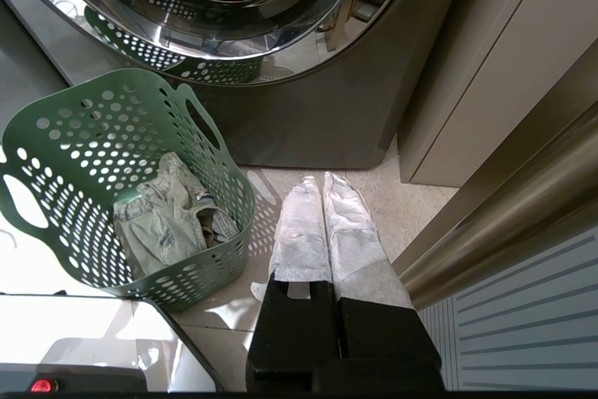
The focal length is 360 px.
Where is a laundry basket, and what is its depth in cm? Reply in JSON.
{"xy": [101, 111], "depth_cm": 66.1}
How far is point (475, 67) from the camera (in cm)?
54.5
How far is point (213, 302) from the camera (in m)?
0.75
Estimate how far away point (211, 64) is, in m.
0.56
